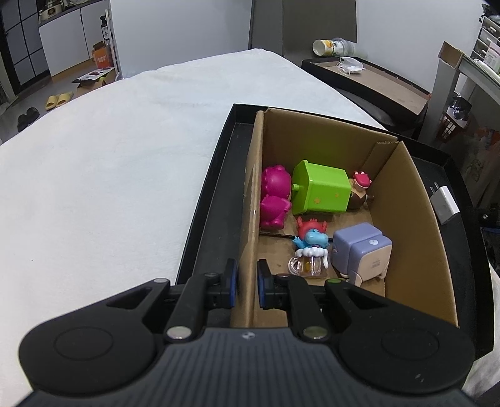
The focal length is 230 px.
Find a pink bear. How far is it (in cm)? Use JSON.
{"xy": [277, 181], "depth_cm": 22.1}
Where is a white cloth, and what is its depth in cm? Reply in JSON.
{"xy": [101, 182], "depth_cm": 27.8}
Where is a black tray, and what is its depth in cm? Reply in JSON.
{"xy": [216, 225], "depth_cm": 24.7}
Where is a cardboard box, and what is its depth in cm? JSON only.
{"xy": [285, 137], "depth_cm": 22.1}
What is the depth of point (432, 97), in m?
0.34
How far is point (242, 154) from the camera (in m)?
0.31
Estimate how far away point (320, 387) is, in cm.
3.9
